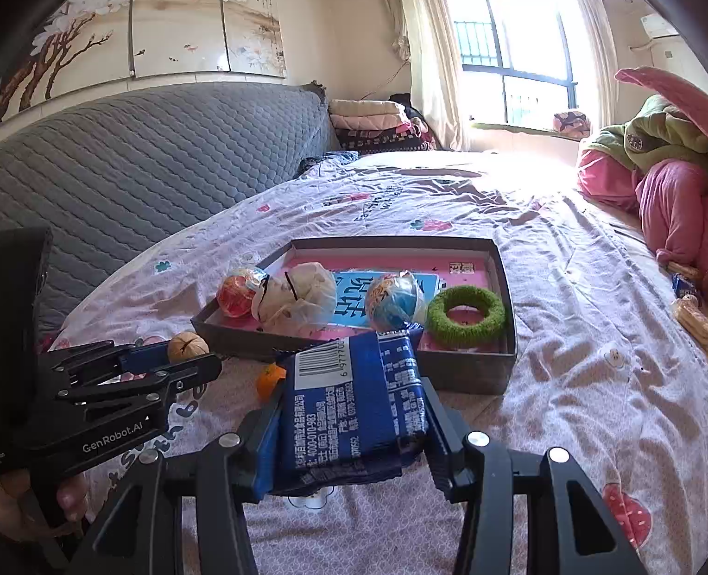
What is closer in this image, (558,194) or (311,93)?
(558,194)

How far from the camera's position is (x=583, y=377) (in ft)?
0.547

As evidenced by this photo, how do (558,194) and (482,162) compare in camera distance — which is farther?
(482,162)

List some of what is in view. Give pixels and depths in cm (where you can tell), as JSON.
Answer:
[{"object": "green fuzzy ring", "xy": [465, 315]}, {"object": "blue snack packet", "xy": [353, 395], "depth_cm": 8.9}, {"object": "grey quilted headboard", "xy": [149, 150], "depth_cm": 64.0}, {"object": "painted panel", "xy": [140, 34]}]

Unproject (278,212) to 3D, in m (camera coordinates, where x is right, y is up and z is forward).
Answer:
(-0.180, 0.180, 0.649)

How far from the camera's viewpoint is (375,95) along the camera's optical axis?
90.10 inches

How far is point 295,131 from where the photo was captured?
4.417ft

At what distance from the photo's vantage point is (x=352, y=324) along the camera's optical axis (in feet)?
0.876

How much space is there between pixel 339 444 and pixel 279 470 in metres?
0.021

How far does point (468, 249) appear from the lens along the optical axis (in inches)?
13.87

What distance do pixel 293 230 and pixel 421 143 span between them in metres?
1.651

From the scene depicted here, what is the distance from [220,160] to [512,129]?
2.601 metres

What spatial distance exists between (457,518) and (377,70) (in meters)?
3.035

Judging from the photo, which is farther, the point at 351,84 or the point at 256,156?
the point at 351,84

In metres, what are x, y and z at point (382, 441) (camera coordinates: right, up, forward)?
(0.008, -0.045, 0.075)

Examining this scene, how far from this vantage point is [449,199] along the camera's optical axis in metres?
0.596

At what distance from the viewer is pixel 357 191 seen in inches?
28.73

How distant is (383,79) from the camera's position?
2.192 metres
